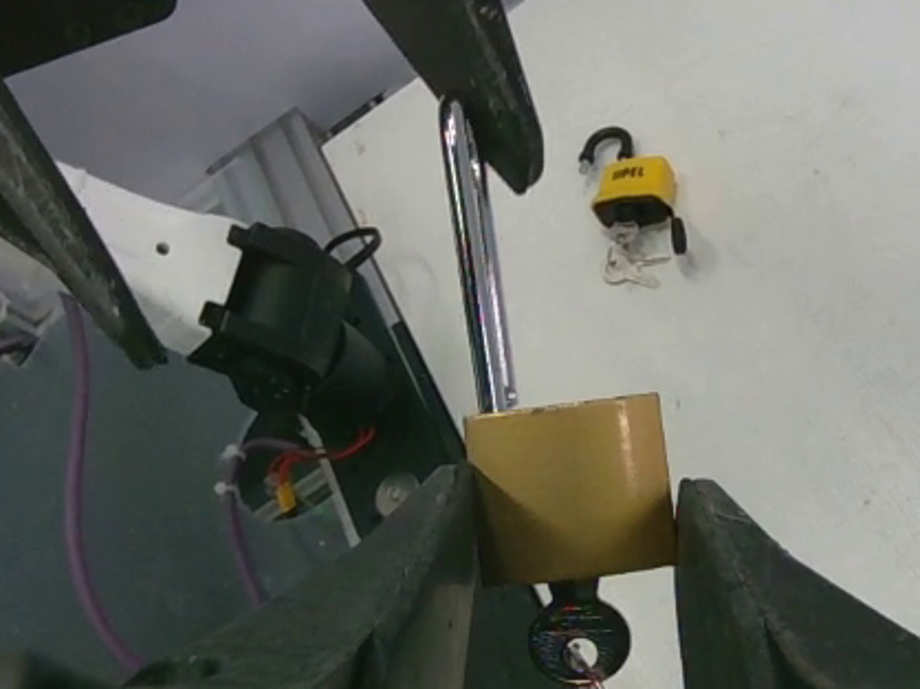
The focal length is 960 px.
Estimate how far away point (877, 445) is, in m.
0.494
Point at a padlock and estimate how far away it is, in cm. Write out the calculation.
Position in the image: (637, 192)
Opposite edges: (593, 205), (676, 181)
Apparent size = √((676 − 593)² + (205 − 181)²) = 86 px
Actual size ≈ 5.3 cm
Distance = focal length × actual size / apparent size = 960 × 5.3 / 86 = 59.2 cm
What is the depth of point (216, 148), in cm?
77.2
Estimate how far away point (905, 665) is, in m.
0.074
